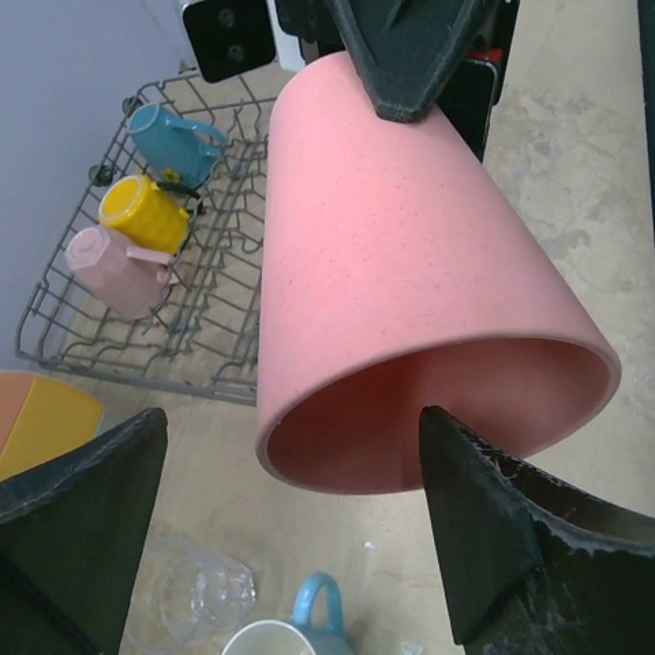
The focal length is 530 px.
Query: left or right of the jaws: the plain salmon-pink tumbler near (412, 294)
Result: right
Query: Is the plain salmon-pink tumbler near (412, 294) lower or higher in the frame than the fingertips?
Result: higher
